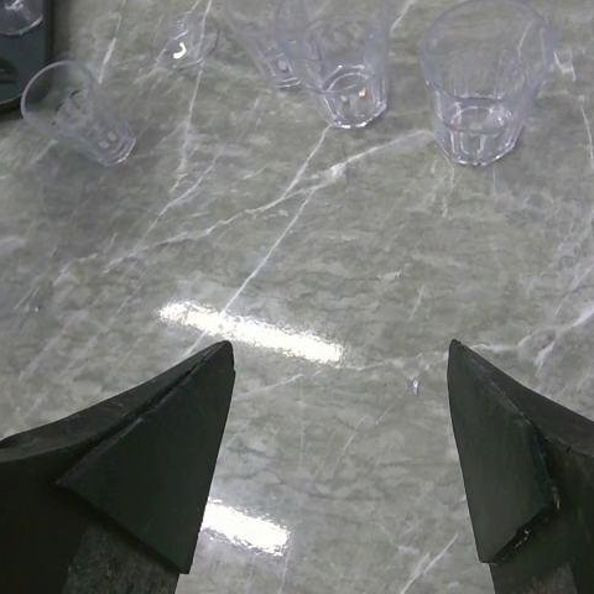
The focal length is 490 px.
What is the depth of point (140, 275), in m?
0.41
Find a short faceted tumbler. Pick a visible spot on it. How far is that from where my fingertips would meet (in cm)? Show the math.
Where the fingertips would meet: at (337, 354), depth: about 14.9 cm
Short faceted tumbler: at (66, 104), depth: about 41.1 cm
Forward = object depth - fingertip depth = 41.1 - 14.9 = 26.2 cm
Right of the fingertips: about -24.1 cm
Down from the fingertips: about -18.1 cm
Straight-line distance = sqrt(forward^2 + right^2 + down^2) = sqrt(26.2^2 + (-24.1)^2 + (-18.1)^2) = 39.9 cm
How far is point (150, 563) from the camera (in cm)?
9.1
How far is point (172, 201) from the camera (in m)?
0.42
